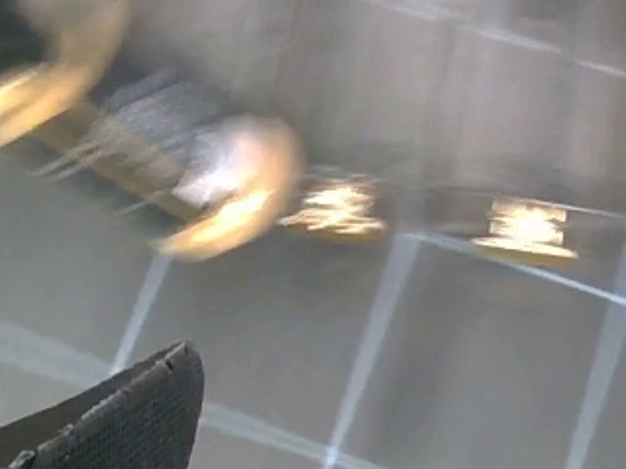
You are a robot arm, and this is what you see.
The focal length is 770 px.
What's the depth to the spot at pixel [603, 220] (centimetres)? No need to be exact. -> Estimated at 35 cm.
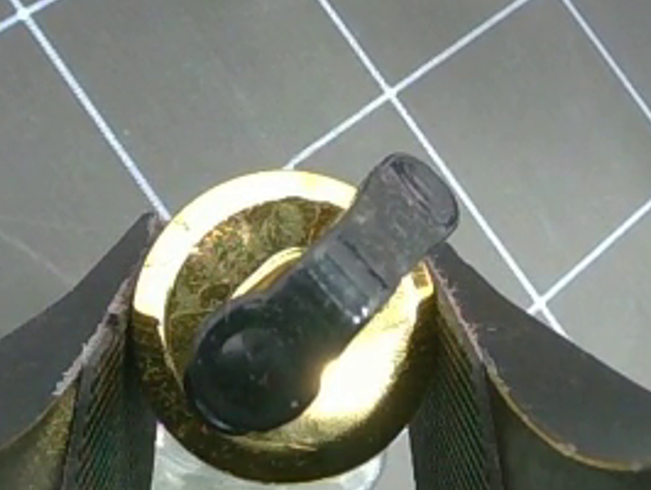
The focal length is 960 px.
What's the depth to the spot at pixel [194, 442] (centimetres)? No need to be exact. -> Estimated at 11 cm.
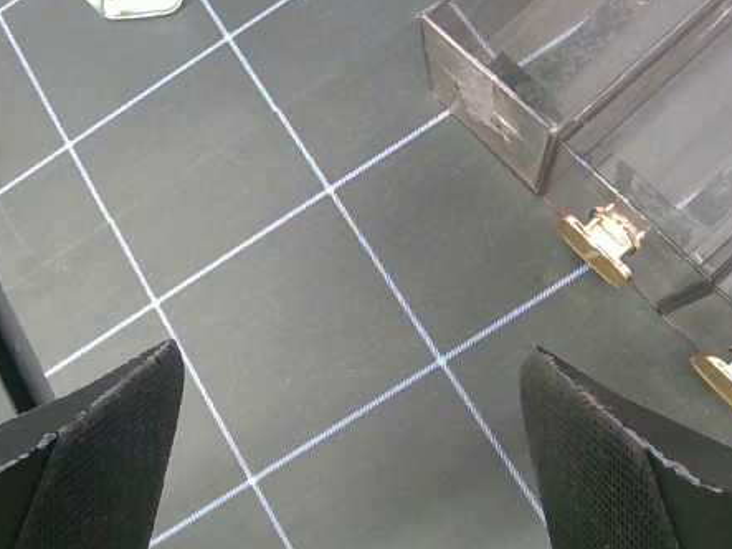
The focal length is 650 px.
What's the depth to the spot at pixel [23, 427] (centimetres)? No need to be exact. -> Estimated at 10 cm.
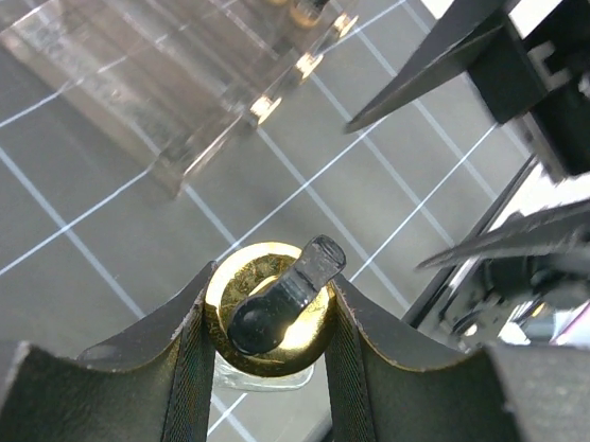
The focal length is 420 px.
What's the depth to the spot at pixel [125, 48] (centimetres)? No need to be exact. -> Estimated at 41 cm.
